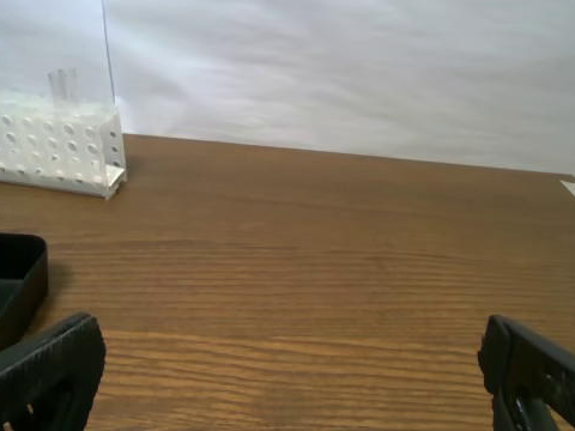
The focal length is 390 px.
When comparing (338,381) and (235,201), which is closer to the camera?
(338,381)

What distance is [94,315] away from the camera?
0.998ft

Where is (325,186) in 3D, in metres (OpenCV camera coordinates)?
(0.052, -0.040, 0.533)

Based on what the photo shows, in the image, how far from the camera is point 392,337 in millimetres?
319

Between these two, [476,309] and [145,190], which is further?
[145,190]

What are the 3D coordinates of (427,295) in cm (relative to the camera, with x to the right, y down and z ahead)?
(13.3, 7.6, 36.9)

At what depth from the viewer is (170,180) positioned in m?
0.497

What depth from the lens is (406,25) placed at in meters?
0.539

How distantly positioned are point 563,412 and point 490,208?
52.6cm

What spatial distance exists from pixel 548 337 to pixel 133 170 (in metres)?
0.490

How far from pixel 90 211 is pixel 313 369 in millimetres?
293

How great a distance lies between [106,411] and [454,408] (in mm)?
232

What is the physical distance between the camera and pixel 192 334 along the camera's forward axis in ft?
0.981

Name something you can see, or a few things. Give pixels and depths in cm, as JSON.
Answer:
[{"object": "rack", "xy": [30, 143], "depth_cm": 41.7}, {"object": "tube", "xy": [66, 84], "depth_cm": 42.3}]

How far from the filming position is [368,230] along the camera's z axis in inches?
17.81

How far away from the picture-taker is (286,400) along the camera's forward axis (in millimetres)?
262

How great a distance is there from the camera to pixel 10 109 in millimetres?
405

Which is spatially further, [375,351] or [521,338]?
[375,351]
